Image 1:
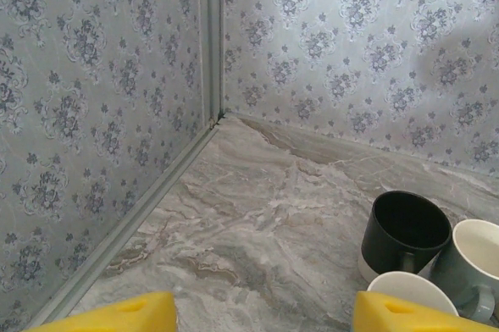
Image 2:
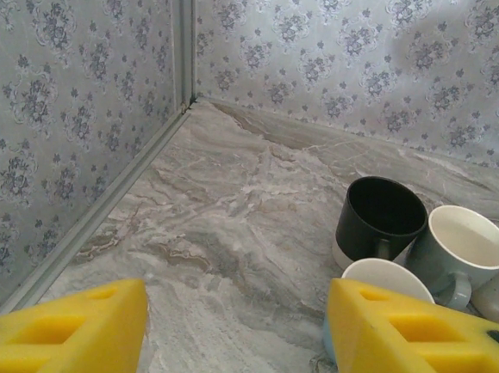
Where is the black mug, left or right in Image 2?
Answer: right
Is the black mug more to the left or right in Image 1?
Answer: right
